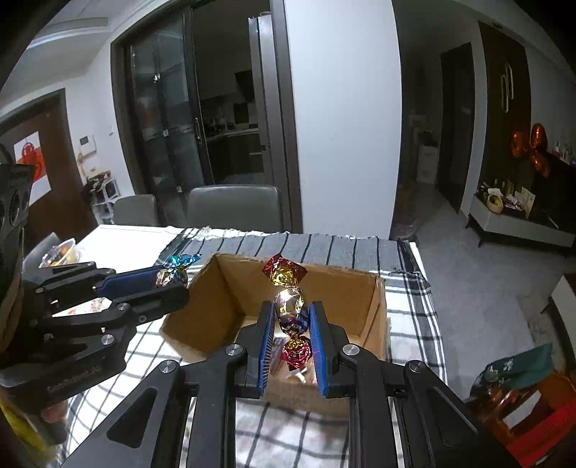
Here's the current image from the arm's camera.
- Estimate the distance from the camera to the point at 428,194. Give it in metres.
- Around 2.52 meters.
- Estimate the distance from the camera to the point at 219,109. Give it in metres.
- Around 3.15 meters.
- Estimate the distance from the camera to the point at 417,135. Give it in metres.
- Around 2.60 meters.
